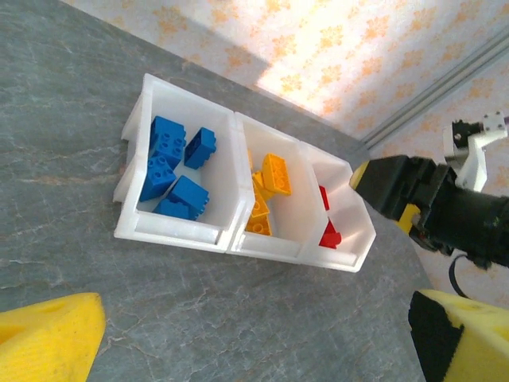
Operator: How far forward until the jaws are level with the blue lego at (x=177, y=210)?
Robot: The axial distance from the jaws to the blue lego at (x=177, y=210) is 222 millimeters.
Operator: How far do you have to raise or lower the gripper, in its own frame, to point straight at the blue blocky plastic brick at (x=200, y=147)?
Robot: The gripper's vertical error to the blue blocky plastic brick at (x=200, y=147), expressed in its own frame, is 49 millimeters down.
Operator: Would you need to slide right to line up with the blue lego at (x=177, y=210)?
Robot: No.
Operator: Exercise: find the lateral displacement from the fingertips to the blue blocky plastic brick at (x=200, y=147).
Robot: The left/right displacement of the blue blocky plastic brick at (x=200, y=147) relative to the tool tip is 68 millimeters left.
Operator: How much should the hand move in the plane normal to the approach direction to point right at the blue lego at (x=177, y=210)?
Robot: To line the gripper up with the blue lego at (x=177, y=210) in its own frame, it should move 82 millimeters left and 92 millimeters down.
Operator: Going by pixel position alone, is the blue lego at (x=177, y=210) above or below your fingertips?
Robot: The blue lego at (x=177, y=210) appears above the fingertips in the image.
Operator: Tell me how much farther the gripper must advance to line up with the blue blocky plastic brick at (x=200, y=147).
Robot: Only counting the approach direction, the blue blocky plastic brick at (x=200, y=147) is forward of the fingertip plane by 307 millimeters.
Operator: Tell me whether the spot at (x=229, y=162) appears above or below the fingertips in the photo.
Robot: In the photo, the spot at (x=229, y=162) is above the fingertips.
